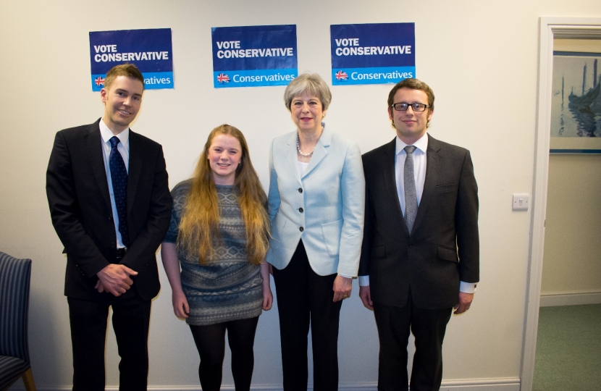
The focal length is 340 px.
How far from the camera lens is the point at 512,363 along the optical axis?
2.34m

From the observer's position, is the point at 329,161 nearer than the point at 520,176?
Yes

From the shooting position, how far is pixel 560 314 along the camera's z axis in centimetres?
338

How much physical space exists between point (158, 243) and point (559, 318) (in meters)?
3.74

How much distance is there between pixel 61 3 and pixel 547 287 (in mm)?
4897

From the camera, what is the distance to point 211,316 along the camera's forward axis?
160 cm

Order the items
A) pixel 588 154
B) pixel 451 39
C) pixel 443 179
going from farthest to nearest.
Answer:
pixel 588 154, pixel 451 39, pixel 443 179

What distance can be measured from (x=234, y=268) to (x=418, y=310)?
0.92 m

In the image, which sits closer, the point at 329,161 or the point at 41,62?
the point at 329,161

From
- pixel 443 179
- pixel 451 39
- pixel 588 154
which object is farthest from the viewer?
pixel 588 154

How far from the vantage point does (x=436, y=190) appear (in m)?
1.62

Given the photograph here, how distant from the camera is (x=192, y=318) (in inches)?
63.7

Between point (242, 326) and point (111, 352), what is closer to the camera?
point (242, 326)

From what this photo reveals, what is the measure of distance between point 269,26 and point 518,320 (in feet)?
8.38

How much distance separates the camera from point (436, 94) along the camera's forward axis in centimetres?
219

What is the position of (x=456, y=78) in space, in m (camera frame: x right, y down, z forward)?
(1.00, -0.75, 2.18)

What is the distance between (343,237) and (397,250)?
27 centimetres

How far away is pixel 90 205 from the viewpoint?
1.49m

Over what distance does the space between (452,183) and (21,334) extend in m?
2.44

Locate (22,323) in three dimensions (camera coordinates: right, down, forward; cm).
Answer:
(-156, 72, 191)

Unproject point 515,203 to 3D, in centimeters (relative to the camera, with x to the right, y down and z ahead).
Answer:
(142, 5, 224)

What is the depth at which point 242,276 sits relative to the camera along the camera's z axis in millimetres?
1650

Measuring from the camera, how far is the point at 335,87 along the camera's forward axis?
7.17 feet
